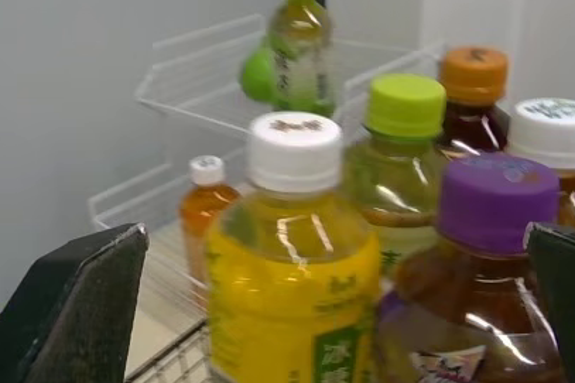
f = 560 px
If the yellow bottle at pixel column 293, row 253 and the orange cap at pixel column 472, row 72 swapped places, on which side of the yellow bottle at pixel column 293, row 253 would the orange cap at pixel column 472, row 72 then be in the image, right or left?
Left
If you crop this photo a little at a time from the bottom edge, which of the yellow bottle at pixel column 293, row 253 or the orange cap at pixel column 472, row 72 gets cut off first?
The yellow bottle
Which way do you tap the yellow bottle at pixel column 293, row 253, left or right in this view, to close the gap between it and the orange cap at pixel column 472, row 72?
Right
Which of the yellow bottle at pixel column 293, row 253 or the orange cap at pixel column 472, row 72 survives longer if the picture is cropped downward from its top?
The yellow bottle
